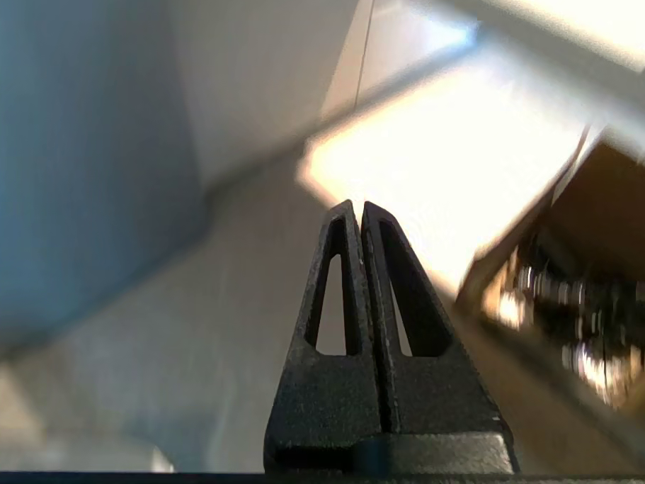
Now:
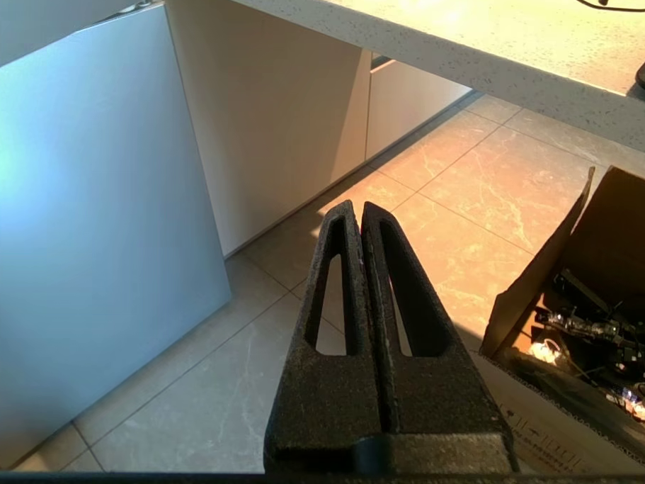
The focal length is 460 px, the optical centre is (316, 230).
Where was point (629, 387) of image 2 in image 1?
[583, 346]
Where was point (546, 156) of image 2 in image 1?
[541, 113]
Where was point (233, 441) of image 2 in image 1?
[204, 363]
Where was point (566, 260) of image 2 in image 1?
[545, 221]
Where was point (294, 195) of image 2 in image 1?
[281, 128]
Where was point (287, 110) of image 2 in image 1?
[282, 35]
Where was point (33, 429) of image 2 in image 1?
[2, 340]
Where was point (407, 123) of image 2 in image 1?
[405, 63]
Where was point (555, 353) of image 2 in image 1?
[520, 309]
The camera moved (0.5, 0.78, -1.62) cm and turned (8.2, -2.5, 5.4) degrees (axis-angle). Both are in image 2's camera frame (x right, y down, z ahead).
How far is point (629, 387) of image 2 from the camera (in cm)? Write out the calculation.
Same point in image 1: (583, 346)
Lens distortion: small
Corrected for the turn = (583, 346) rotated by (-8.2, 2.5, -5.4) degrees = (637, 394)
Parallax in x = 637 − 629 = 8 px, too small to triangulate
Estimated depth ≈ 103.5 cm
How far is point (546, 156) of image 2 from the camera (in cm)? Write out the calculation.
Same point in image 1: (541, 113)
Lens distortion: small
Corrected for the turn = (541, 113) rotated by (-8.2, 2.5, -5.4) degrees = (550, 158)
Parallax in x = 550 − 546 = 4 px, too small to triangulate
Estimated depth ≈ 163.4 cm
